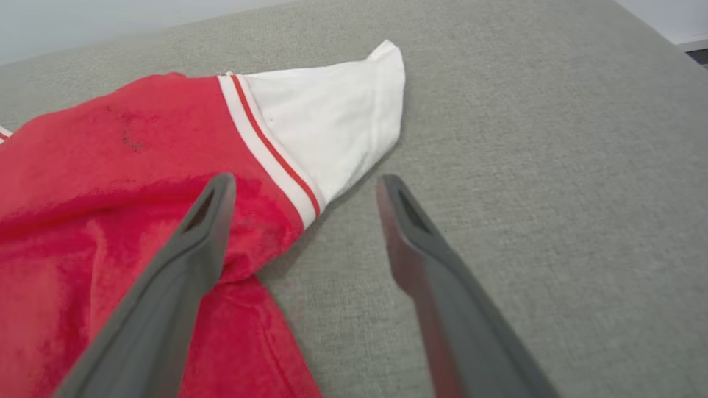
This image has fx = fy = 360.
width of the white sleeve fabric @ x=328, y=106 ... 7.6 cm.
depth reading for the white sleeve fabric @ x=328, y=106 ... 21.2 cm.
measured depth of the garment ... 18.6 cm.
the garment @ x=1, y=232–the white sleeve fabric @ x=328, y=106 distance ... 19.1 cm.
